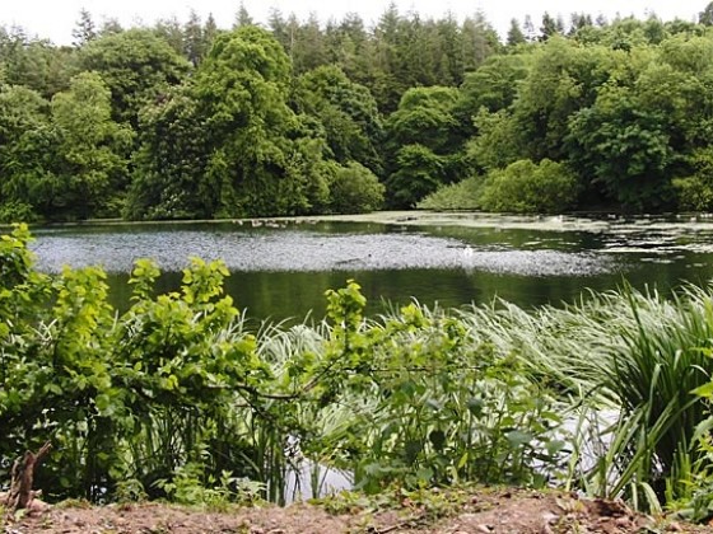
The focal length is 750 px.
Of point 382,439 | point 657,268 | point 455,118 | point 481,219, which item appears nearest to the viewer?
point 382,439

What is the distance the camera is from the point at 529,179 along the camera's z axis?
3509cm

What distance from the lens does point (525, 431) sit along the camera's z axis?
9.78ft

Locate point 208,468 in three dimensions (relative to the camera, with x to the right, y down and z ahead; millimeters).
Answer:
(-689, 938, 3505)

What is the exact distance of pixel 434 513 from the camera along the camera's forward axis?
229 centimetres

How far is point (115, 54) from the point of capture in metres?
46.9

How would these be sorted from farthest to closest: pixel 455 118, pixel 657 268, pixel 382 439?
pixel 455 118 → pixel 657 268 → pixel 382 439

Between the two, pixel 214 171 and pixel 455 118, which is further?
pixel 455 118

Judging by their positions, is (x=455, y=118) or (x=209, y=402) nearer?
(x=209, y=402)

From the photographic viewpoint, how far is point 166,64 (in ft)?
157

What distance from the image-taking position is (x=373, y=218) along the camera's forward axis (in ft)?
115

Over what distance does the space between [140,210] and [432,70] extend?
86.8 ft

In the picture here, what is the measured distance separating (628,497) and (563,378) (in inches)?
47.3

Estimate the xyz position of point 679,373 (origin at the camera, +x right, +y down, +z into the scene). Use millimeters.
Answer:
(1492, 492, 3430)

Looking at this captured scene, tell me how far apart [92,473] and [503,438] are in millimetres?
1775

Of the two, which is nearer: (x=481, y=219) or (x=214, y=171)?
(x=481, y=219)

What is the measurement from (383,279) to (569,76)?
27.5 m

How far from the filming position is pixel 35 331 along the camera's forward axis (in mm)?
3267

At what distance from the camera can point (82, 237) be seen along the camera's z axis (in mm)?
26678

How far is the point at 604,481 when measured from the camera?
3.05m

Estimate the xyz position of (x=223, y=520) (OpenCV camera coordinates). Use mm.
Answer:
(-410, 783, 2324)

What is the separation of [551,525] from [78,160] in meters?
40.8

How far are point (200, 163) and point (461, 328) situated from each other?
37.6m
